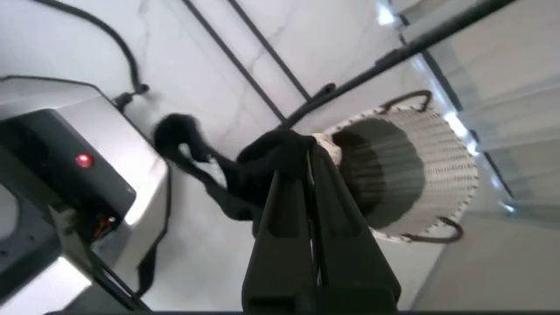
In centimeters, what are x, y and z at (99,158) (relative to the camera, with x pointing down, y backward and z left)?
(0.4, -60.5, 38.0)

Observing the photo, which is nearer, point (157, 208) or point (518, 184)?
point (157, 208)

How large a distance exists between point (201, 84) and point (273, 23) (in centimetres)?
38.7

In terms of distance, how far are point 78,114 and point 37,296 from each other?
39.1 centimetres

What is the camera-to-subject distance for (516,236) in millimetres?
1173

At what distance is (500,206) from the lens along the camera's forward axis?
1.516 meters

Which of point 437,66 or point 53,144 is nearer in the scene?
point 53,144

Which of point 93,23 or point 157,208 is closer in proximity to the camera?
point 157,208

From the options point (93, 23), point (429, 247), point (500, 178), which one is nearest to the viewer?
point (93, 23)

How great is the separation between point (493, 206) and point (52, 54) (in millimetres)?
2016

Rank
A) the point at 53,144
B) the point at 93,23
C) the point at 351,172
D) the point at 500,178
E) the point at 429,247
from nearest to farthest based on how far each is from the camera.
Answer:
1. the point at 53,144
2. the point at 93,23
3. the point at 351,172
4. the point at 429,247
5. the point at 500,178

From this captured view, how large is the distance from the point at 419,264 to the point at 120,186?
49.07 inches

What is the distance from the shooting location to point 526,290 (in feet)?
3.263

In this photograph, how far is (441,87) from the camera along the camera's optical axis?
1.394 m

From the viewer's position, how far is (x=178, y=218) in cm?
88.9

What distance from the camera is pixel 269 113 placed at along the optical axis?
41.03 inches

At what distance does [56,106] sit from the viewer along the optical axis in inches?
22.69

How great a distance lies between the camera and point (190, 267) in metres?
0.890

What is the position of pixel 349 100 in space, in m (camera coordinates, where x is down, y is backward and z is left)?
(-0.241, -1.194, -0.311)

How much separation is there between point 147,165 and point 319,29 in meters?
0.900

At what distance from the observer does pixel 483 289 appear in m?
1.078

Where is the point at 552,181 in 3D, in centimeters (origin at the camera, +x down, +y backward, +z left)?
(11.6, -132.3, -132.1)

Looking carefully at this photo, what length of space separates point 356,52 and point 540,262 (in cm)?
108.6
